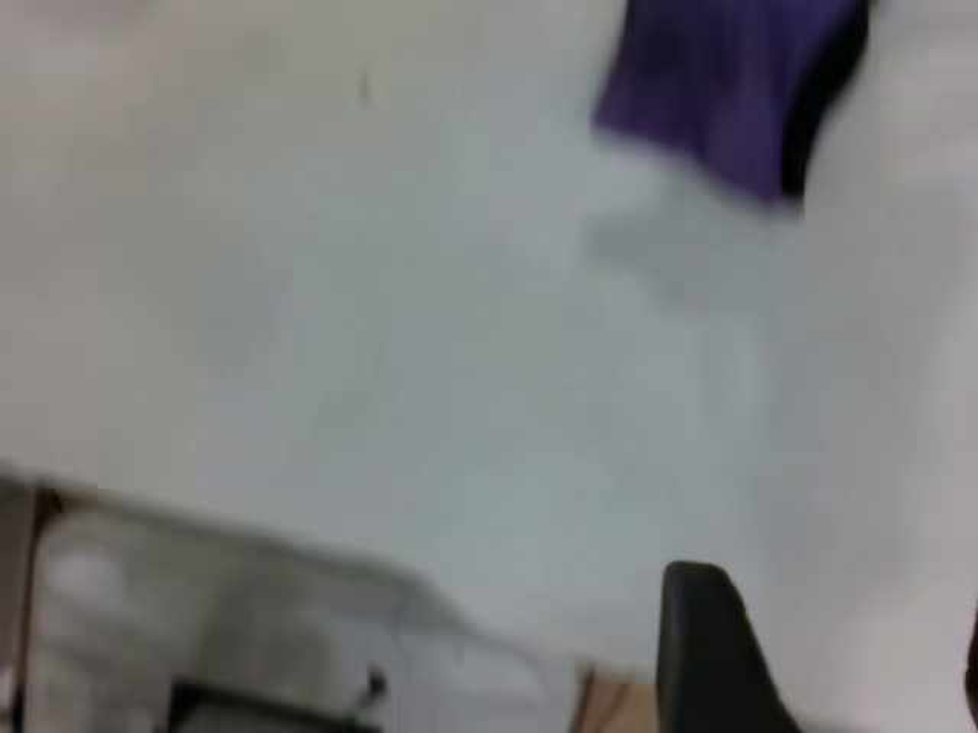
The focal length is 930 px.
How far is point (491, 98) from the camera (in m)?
0.41
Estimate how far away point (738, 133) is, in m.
0.39
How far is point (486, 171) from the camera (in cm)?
42.1
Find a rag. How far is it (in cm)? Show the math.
Pixel: (726, 84)
Endpoints: (619, 43), (830, 105)
Apparent size = √((830 − 619)² + (105 − 43)²) = 220 px
Actual size ≈ 9.0 cm
Depth = focal length × actual size / apparent size = 930 × 9.0 / 220 = 38.0 cm
